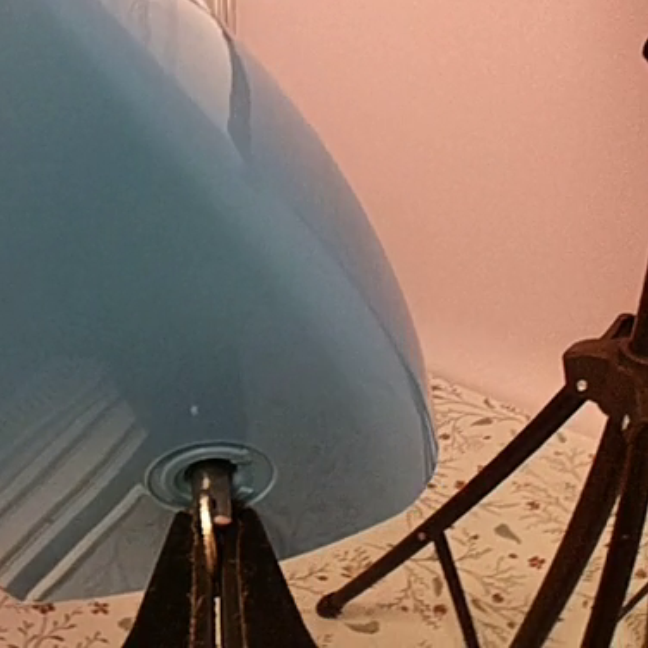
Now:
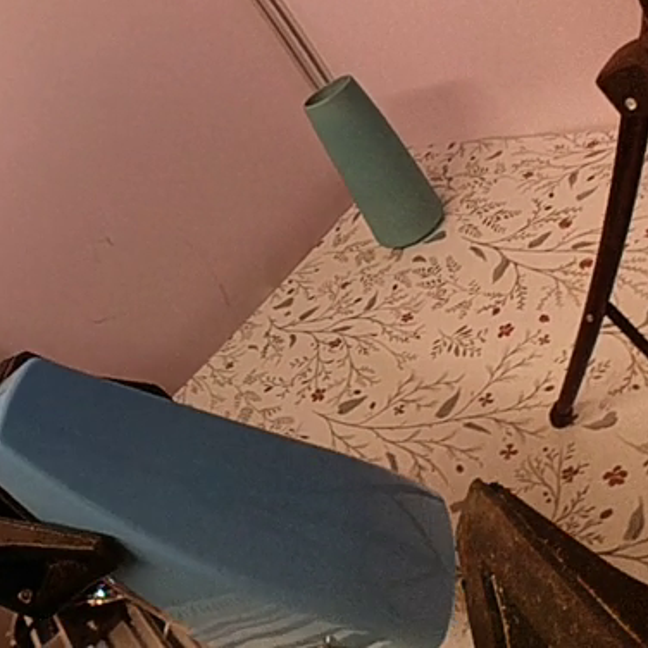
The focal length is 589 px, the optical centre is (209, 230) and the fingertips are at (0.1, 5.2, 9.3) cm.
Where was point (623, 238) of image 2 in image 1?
[498, 482]
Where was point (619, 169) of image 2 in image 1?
[533, 429]
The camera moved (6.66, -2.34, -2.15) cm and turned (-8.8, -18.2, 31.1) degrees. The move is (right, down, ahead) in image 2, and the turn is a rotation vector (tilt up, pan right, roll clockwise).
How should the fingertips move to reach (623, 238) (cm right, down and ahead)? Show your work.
Match in image 1: (498, 482)
Lens distortion: significant, but it mostly cancels in the depth
Corrected for the turn = (498, 482) rotated by (8.8, 18.2, -31.1) degrees = (856, 156)
Shift in x = 856 - 623 = 233 px
Pixels from centre = 856 - 209 = 647 px
Depth = (focal length × move right - pixels from centre × move ahead) / shift = (589 × 6.66 - 647 × (-2.15)) / 233 = (3922.74 - (-1391.05)) / 233 = 5313.79 / 233 = 22.8 cm
Right of the camera ≈ 19.3 cm
Down from the camera ≈ 0.4 cm
Offset = (right, down, depth) - fingertips = (19.3, 0.4, 22.8) - (0.1, 5.2, 9.3) = (19.2, -4.8, 13.5) cm
Between the fingers? no
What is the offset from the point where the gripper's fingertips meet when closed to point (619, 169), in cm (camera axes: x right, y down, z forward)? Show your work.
Match in image 1: (533, 429)
Lens distortion: significant, but it mostly cancels in the depth
Corrected for the turn = (533, 429) rotated by (8.8, 18.2, -31.1) degrees = (877, 74)
Shift in x = 877 - 619 = 258 px
Pixels from centre = 877 - 209 = 668 px
Depth = (focal length × move right - pixels from centre × move ahead) / shift = (589 × 6.66 - 668 × (-2.15)) / 258 = (3922.74 - (-1436.2)) / 258 = 5358.94 / 258 = 20.8 cm
Right of the camera ≈ 17.5 cm
Down from the camera ≈ -2.6 cm
Offset = (right, down, depth) - fingertips = (17.5, -2.6, 20.8) - (0.1, 5.2, 9.3) = (17.4, -7.8, 11.5) cm
Between the fingers? no
